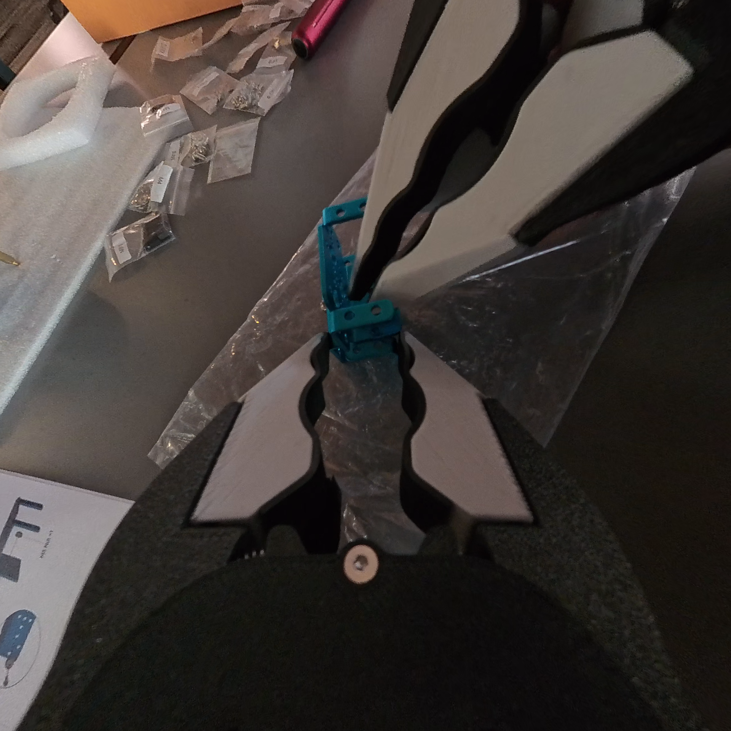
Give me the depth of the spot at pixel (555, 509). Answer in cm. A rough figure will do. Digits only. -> 6
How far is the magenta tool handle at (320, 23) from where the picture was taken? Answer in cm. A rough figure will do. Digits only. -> 25
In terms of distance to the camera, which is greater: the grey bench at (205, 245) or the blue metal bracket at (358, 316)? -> grey bench
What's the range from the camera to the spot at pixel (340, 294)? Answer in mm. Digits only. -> 131
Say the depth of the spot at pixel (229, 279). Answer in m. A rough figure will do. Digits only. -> 0.21
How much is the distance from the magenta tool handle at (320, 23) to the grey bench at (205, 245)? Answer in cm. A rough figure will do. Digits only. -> 21
